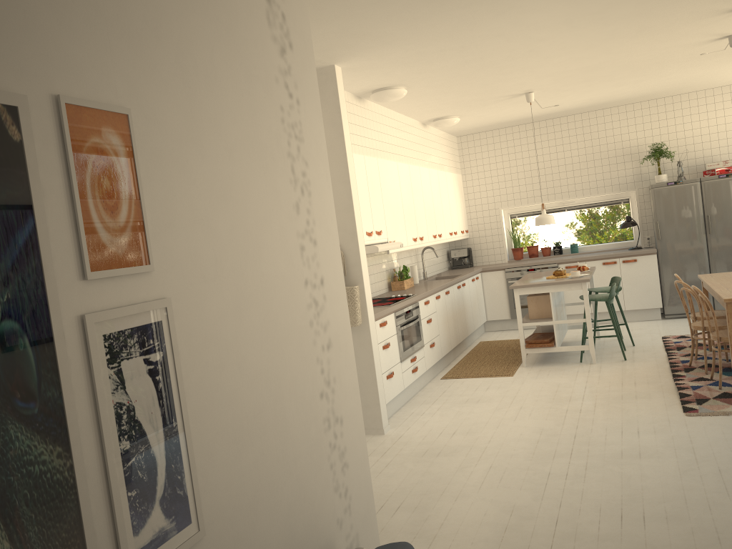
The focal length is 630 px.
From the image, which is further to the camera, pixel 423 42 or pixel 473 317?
pixel 473 317

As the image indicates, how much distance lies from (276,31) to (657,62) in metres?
5.77

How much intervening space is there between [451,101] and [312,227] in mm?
5531

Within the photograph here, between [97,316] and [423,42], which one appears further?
[423,42]

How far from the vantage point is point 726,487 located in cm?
332

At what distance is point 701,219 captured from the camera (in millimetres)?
7962

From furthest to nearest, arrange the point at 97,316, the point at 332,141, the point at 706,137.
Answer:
1. the point at 706,137
2. the point at 332,141
3. the point at 97,316

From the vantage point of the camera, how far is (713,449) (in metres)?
3.84

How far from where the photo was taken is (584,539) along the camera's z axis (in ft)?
9.80

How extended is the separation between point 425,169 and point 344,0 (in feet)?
14.2

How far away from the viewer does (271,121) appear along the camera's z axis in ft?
5.19

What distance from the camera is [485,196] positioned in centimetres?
947

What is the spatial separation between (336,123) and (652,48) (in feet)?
9.92

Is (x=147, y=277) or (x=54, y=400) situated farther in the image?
(x=147, y=277)

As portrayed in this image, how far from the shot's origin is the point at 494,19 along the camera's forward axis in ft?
14.1

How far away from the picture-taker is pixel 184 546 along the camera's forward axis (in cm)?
112

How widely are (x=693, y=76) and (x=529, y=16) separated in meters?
3.94

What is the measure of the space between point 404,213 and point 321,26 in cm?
313

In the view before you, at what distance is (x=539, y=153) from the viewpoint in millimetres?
9120

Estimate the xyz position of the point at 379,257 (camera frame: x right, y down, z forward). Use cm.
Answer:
(15, -13, 699)

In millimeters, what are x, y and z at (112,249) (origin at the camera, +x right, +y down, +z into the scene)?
(-414, -33, 1037)

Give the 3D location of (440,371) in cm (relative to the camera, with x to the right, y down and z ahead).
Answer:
(82, 111, 693)

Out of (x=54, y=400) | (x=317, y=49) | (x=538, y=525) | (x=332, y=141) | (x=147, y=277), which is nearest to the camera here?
(x=54, y=400)
